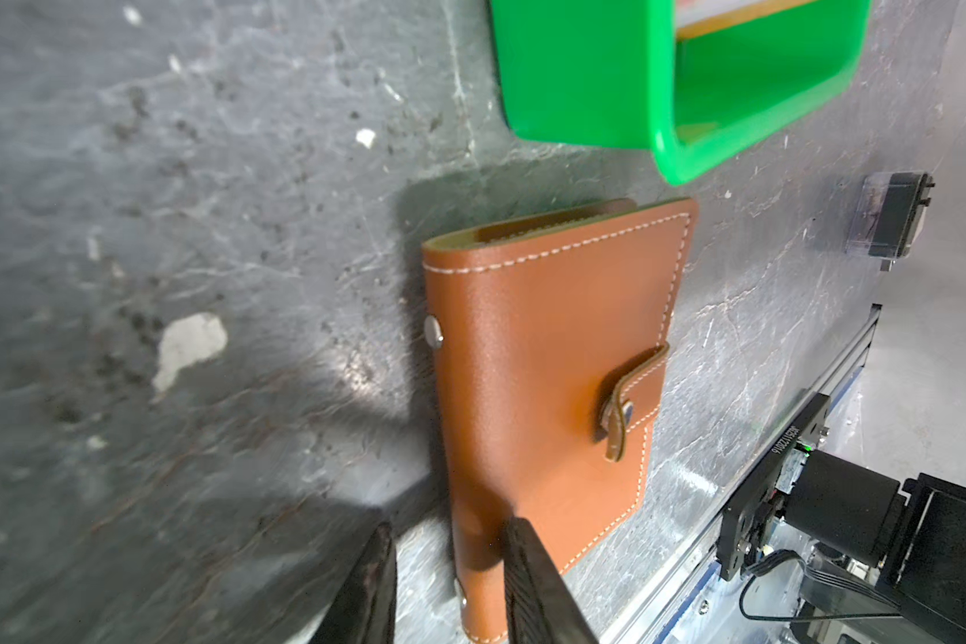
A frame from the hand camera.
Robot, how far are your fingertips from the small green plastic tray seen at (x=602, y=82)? 9.6 cm
